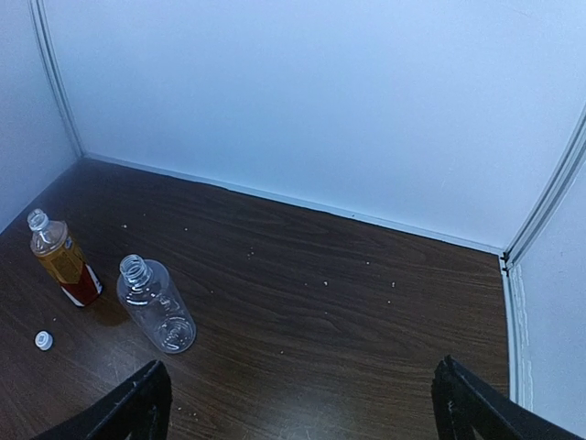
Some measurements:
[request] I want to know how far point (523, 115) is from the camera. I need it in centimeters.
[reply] 38.7
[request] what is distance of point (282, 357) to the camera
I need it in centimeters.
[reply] 39.8
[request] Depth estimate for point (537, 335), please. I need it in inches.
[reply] 15.1
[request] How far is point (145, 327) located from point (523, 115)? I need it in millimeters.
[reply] 624
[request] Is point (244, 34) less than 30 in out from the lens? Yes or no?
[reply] yes
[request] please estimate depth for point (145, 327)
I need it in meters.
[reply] 0.332
